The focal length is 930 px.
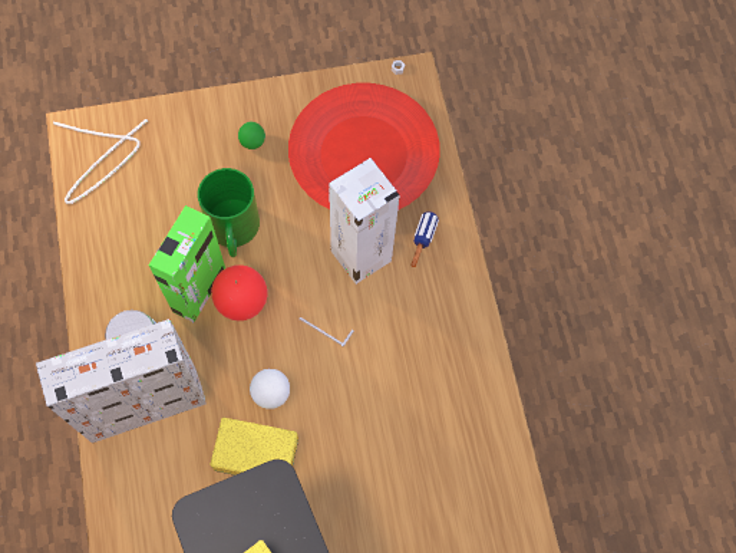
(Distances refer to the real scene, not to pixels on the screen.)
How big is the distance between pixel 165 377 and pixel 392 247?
0.394m

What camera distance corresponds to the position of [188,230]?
1.232m

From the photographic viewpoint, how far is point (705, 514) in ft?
6.225

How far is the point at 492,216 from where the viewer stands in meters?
2.140

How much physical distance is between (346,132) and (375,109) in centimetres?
6.0

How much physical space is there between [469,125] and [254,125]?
0.885 m

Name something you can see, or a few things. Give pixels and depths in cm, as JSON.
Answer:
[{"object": "box", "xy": [122, 382], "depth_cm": 112.4}, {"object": "screwdriver", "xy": [423, 233], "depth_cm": 141.0}]

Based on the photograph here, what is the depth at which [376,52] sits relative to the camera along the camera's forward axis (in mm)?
2297

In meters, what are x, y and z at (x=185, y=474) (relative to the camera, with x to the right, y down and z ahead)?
(-0.256, 0.277, 1.289)

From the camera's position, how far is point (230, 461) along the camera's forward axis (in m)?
1.259

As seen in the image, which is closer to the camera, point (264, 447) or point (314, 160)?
point (264, 447)

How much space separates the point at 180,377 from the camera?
1.181m

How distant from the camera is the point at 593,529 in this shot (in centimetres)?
188.0

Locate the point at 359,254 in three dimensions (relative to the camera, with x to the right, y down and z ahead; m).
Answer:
(-0.012, -0.030, 1.307)

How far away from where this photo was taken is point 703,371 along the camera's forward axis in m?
2.014

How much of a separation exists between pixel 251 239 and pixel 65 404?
417 millimetres
